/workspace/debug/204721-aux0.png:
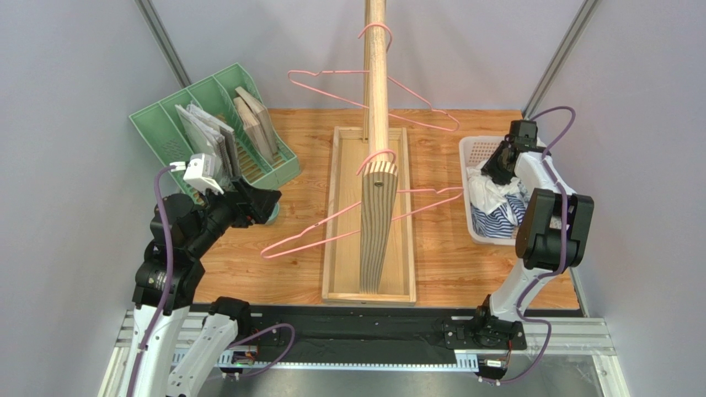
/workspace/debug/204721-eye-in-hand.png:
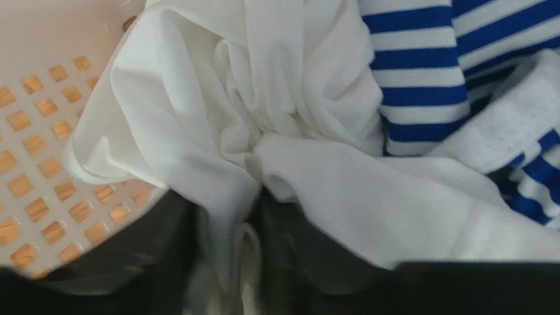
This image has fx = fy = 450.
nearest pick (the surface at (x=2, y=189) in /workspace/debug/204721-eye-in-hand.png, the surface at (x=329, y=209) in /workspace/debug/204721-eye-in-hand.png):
the surface at (x=329, y=209) in /workspace/debug/204721-eye-in-hand.png
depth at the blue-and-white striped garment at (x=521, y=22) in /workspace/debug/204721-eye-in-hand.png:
10.8 centimetres
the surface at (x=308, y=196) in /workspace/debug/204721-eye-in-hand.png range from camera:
10.9 centimetres
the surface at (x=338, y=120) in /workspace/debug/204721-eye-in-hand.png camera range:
11.7 centimetres
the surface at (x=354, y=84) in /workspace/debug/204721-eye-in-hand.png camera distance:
11.8 centimetres
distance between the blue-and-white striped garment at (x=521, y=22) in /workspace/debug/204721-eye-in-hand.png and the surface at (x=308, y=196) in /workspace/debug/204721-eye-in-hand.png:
6.2 centimetres
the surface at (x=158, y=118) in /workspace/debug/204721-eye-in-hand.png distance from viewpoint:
11.4 centimetres
